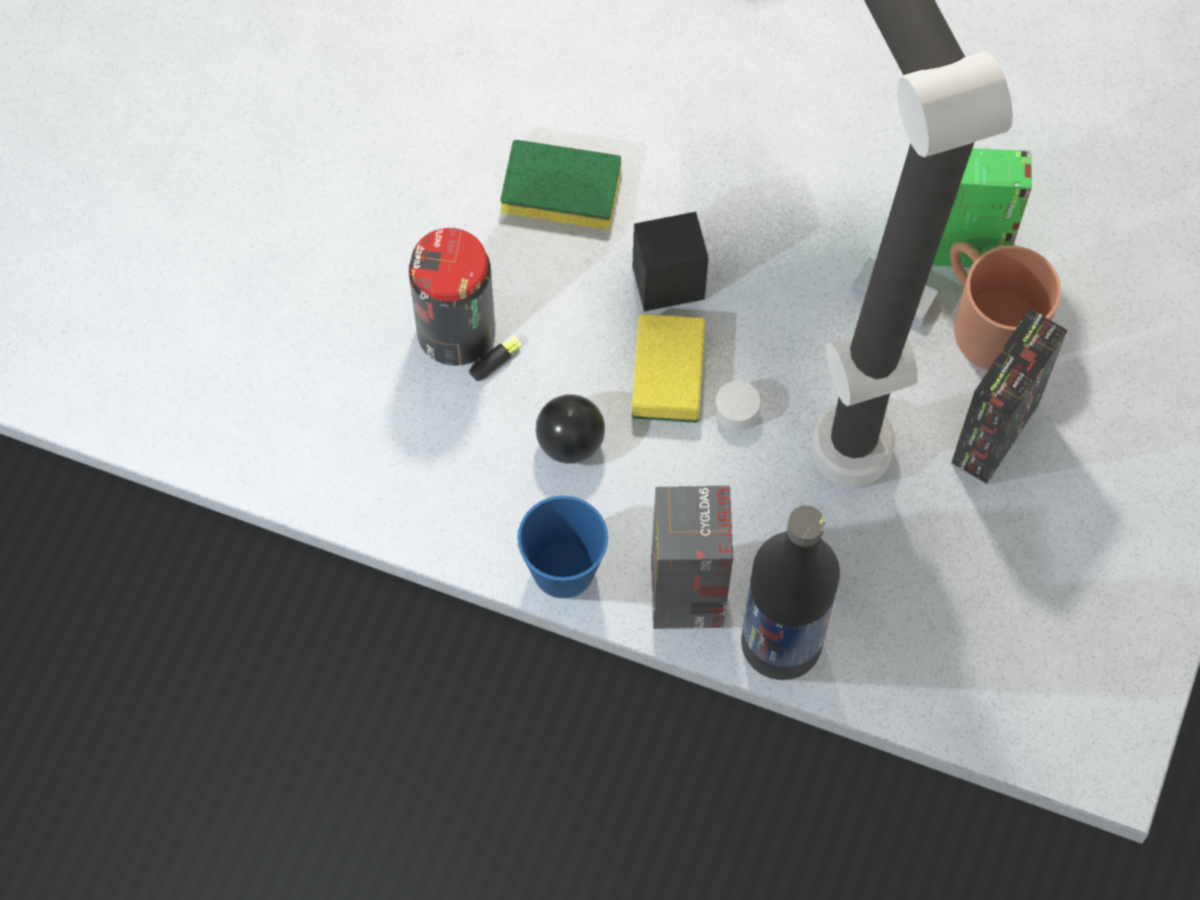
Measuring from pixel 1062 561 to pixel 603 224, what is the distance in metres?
0.558

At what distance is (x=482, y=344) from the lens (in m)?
2.519

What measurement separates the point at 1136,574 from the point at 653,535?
0.466 metres

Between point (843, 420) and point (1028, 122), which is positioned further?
point (1028, 122)

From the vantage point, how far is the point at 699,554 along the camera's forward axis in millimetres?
2273

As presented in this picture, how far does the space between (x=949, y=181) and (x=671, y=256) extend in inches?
23.12

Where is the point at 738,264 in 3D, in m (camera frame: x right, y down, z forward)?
(0.137, -0.184, 2.588)

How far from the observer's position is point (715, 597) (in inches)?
92.97

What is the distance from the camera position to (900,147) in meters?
2.641

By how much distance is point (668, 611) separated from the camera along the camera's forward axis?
7.852 feet

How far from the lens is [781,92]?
2.666 m

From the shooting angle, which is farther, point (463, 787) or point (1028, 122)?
point (463, 787)

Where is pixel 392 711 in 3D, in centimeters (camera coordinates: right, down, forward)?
(-24.2, 30.4, 304.5)

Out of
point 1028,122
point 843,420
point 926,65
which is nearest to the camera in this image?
point 926,65

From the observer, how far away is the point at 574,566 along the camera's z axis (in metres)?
2.458

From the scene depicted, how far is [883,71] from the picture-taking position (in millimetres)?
2676

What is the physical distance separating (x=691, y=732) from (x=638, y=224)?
765mm
